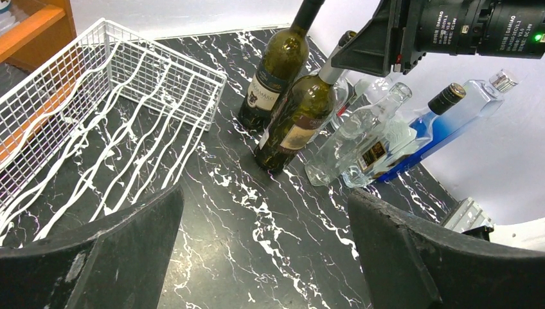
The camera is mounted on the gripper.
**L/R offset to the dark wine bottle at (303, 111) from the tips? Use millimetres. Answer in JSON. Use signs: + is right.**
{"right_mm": 56}

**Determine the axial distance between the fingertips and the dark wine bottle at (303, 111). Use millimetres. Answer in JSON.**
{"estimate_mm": 238}

